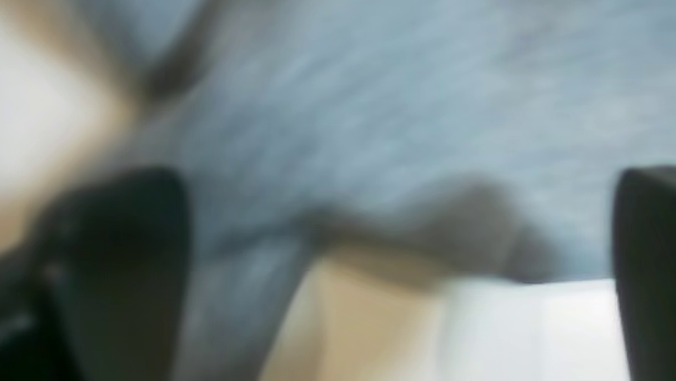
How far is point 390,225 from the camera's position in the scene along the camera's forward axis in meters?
0.136

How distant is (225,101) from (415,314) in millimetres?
56

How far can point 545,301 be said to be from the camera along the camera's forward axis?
14.0 cm

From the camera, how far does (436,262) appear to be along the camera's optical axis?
137 millimetres

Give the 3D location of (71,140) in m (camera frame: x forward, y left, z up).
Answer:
(0.158, 0.057, 0.010)

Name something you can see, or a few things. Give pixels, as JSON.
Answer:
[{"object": "t-shirt", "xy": [602, 16]}]

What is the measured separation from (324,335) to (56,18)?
0.090 meters

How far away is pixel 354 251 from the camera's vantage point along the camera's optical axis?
13.9 cm

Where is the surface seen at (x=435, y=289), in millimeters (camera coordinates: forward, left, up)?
(138, -20, -21)

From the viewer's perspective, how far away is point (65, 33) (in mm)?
158

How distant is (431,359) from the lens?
0.144 meters

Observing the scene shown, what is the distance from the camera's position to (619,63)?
0.429ft

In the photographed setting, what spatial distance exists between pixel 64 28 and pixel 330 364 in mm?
93

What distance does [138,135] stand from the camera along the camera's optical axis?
14.2cm
